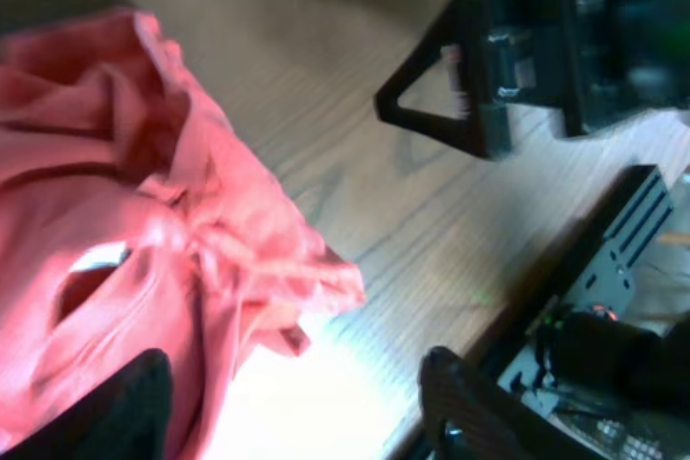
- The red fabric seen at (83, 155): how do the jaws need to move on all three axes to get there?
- left by 0.077 metres, then up by 0.019 metres, then forward by 0.085 metres
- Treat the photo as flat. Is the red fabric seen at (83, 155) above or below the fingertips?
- above
